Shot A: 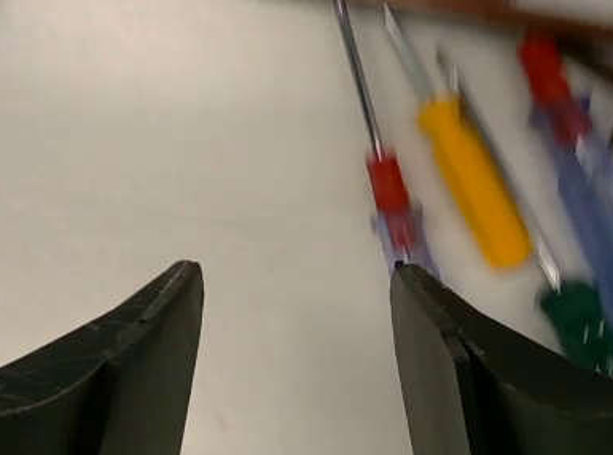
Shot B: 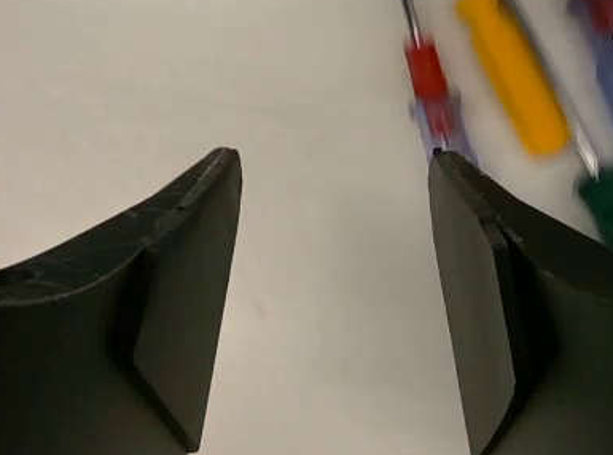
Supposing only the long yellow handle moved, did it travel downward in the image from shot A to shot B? no
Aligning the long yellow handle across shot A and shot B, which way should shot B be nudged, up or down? down
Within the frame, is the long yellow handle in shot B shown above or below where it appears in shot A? above
